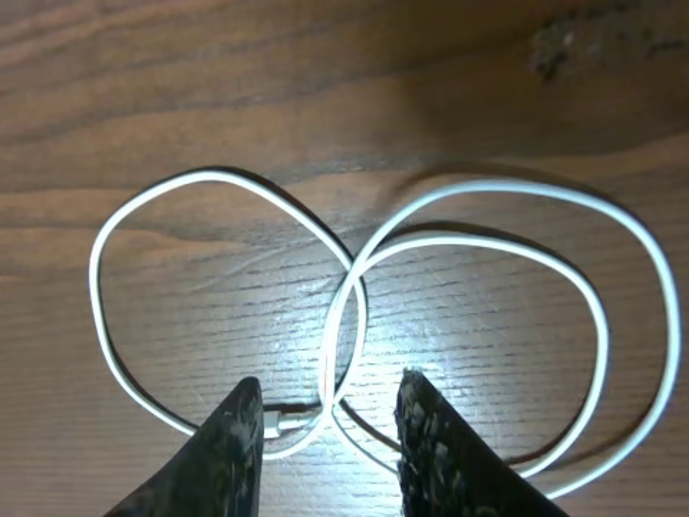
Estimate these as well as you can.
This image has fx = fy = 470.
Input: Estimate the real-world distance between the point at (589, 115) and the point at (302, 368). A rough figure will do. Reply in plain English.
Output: The segment joining the point at (589, 115) and the point at (302, 368) has a length of 12 centimeters.
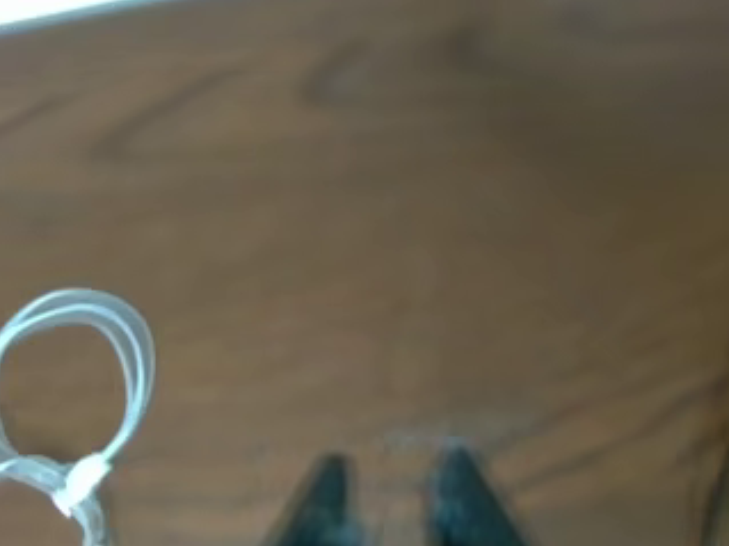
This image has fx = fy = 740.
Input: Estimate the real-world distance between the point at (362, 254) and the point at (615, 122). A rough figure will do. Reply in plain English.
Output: The segment joining the point at (362, 254) and the point at (615, 122) has a length of 17 centimeters.
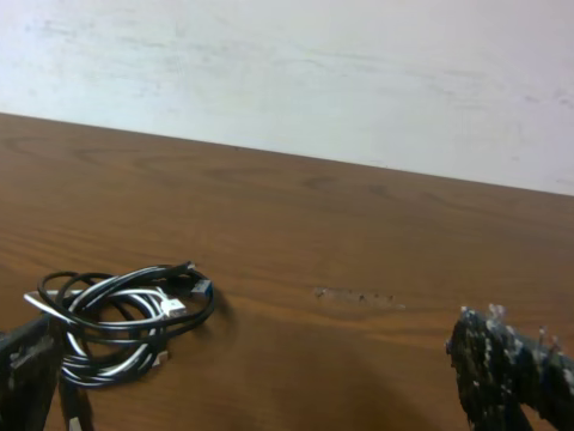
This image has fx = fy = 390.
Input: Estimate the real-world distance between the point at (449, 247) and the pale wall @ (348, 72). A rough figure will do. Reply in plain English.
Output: The segment joining the point at (449, 247) and the pale wall @ (348, 72) has a length of 27 centimeters.
